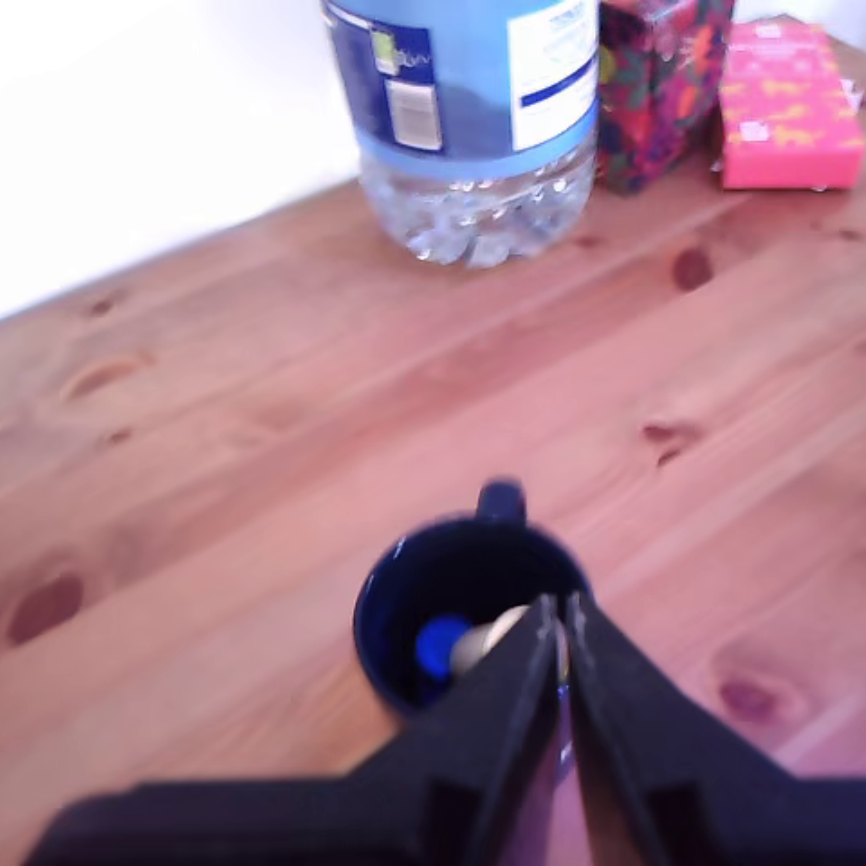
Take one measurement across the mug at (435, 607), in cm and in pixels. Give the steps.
Physical span ≈ 7.7 cm
Opposite edges: (359, 659), (544, 534)
Span in the image = √((544 - 359)² + (659 - 534)²) = 223 px
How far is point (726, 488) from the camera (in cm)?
41.5
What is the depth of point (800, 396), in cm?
45.2
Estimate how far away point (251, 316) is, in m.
0.504
